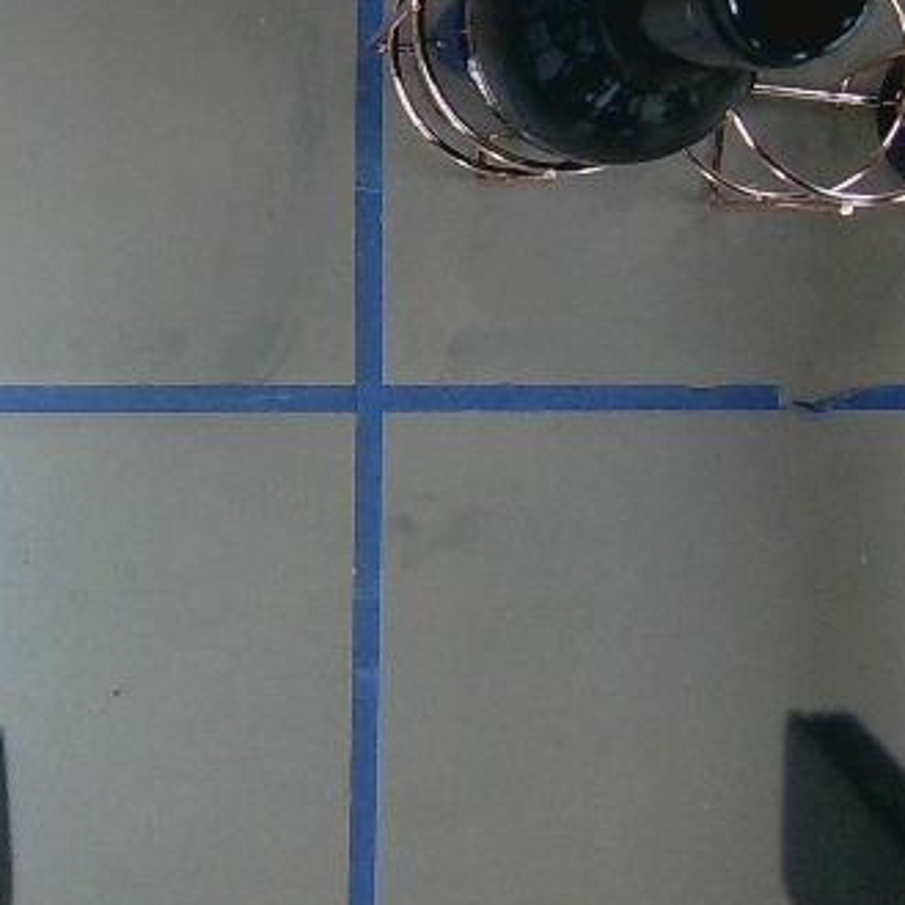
For alignment with the bottle at pixel (612, 23), would you move the gripper left or right?
a. left
b. right
b
The bottle at pixel (612, 23): how far in front of the fingers, along the direction the hand points?
a. 7.3cm
b. 4.3cm
c. 12.6cm
c
Does pointing the jaws straight at the bottle at pixel (612, 23) require an upward or a downward shift in the gripper camera image?
a. up
b. down
a
